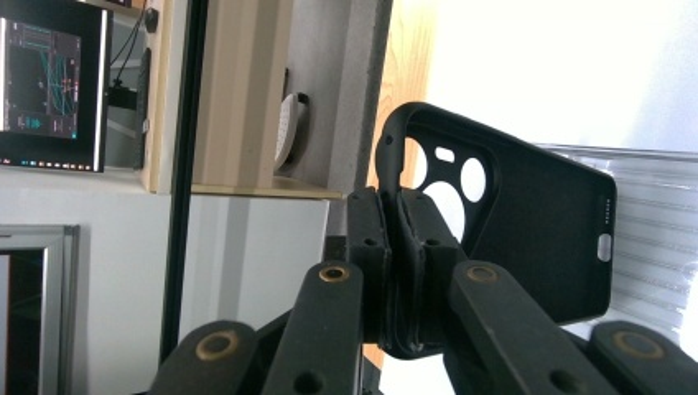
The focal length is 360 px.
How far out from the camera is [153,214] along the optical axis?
1120 millimetres

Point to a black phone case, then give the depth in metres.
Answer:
[527,229], 0.153 metres

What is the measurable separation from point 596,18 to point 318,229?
1.33 m

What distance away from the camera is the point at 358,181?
148.6cm

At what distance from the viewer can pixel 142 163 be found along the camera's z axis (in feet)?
4.14

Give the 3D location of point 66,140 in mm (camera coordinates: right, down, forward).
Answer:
(-1042, -207, 1300)

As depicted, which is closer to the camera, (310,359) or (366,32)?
(310,359)

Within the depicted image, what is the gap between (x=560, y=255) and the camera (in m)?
0.16

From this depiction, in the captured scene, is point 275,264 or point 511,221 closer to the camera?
point 511,221

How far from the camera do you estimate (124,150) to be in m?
1.71

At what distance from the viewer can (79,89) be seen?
1290 millimetres

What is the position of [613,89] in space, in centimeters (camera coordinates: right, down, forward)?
(15.3, -6.2, 20.6)

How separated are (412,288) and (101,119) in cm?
162.1

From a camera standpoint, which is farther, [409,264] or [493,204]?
[493,204]

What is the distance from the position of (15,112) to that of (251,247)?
916 mm

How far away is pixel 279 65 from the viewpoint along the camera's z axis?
1.31 metres

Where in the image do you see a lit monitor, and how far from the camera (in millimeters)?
[50, 81], 1243 millimeters

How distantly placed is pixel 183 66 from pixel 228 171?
474mm

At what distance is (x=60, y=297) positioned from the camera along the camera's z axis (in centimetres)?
101.5

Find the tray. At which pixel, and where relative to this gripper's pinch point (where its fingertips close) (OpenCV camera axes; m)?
(657, 239), offset (0.151, 0.015, 0.072)
